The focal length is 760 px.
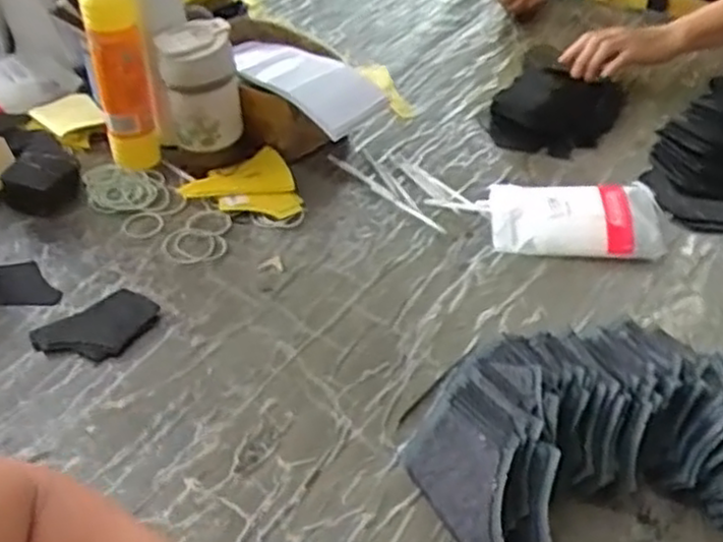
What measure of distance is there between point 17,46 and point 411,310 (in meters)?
0.638

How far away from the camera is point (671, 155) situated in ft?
2.904

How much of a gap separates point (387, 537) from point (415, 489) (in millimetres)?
45

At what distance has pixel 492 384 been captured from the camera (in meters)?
0.589

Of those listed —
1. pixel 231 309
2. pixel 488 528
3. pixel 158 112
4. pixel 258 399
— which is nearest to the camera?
pixel 488 528

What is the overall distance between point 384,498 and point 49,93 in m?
0.680

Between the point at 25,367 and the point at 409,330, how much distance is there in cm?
33.7

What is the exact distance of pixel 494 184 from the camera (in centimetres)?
87.3

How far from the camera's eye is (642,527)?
0.554 m

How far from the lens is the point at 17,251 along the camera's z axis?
0.757 meters

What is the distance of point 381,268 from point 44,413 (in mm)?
338

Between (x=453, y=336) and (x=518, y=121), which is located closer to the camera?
(x=453, y=336)

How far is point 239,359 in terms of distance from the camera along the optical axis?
26.43 inches

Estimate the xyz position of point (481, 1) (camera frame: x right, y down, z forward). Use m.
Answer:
(0.190, -0.427, 1.213)

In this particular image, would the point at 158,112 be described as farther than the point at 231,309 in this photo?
Yes

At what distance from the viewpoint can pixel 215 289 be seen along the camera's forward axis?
2.424 ft

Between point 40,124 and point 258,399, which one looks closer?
point 258,399

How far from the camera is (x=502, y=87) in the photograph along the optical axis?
3.331ft

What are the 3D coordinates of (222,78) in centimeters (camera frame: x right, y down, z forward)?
(-14.6, -20.1, 80.1)

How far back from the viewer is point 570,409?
22.29 inches

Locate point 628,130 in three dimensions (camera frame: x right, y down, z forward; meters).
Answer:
(0.327, -0.171, 0.934)

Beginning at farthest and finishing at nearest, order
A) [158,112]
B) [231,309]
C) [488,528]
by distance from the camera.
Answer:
[158,112] → [231,309] → [488,528]

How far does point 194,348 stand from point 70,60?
0.491 m
